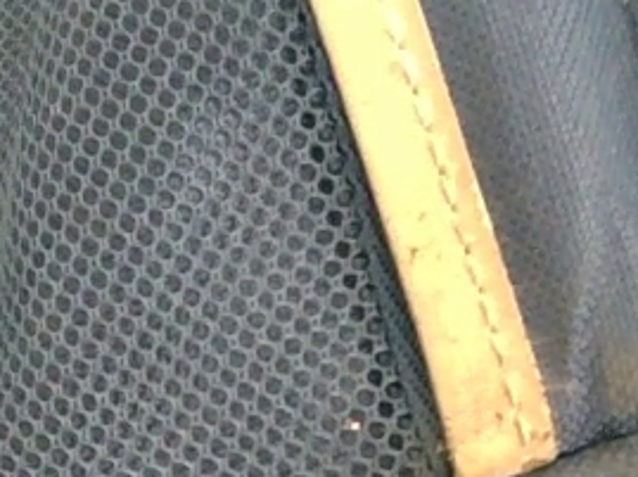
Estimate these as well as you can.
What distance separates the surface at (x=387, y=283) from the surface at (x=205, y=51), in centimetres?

about 2.9 cm

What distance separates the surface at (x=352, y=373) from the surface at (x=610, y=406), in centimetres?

about 2.4 cm

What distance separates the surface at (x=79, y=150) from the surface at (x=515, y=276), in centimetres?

about 4.4 cm

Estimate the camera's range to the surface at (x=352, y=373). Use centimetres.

about 8.4 cm

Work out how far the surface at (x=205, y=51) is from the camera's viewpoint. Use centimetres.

about 9.1 cm

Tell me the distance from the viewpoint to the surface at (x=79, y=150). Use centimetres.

about 9.3 cm

